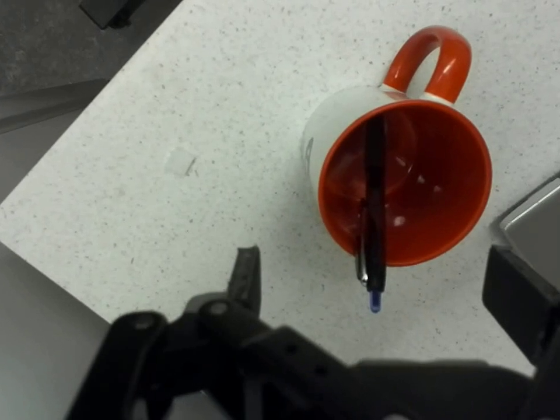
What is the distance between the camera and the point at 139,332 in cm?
10.4 centimeters
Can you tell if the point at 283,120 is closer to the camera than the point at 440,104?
No
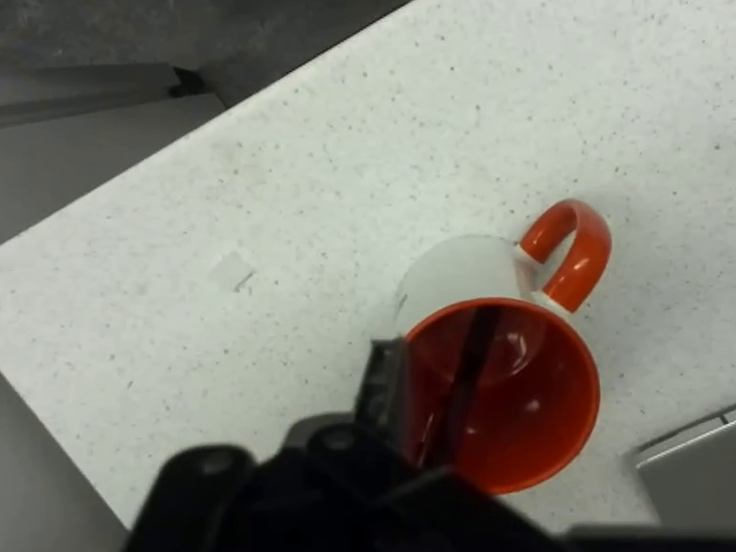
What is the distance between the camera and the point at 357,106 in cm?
33.4 centimeters
